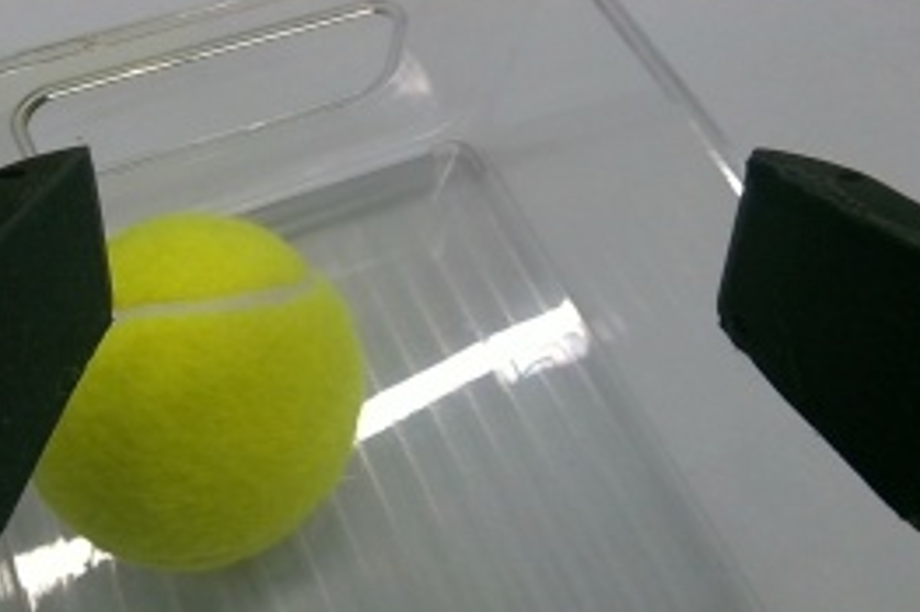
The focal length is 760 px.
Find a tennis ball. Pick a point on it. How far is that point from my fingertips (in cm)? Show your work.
Where the fingertips would meet: pixel (401, 222), depth ≈ 10.8 cm
Tennis ball: pixel (201, 445), depth ≈ 13.0 cm
Forward = object depth − fingertip depth = 13.0 − 10.8 = 2.2 cm
Right of the fingertips ≈ -3.3 cm
Down from the fingertips ≈ 3.7 cm
Straight-line distance = √(forward² + right² + down²) = √(2.2² + (-3.3)² + 3.7²) = 5.4 cm
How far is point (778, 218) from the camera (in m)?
0.09
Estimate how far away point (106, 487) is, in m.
0.13
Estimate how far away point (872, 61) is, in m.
0.27
